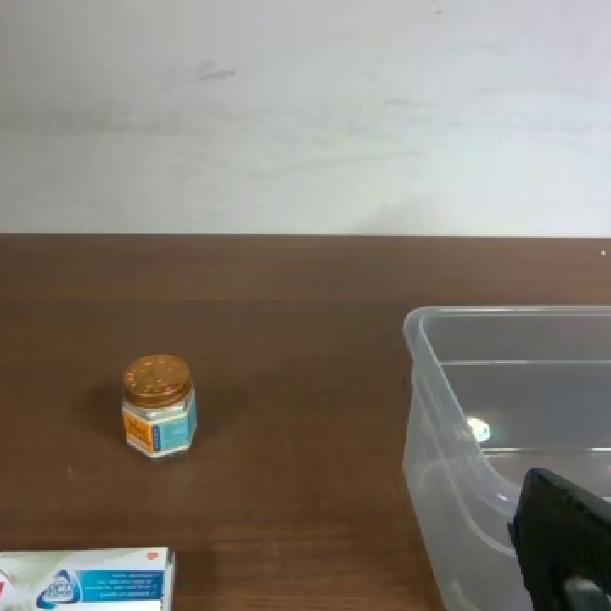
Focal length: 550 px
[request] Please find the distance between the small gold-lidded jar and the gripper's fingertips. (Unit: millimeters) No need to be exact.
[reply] 231
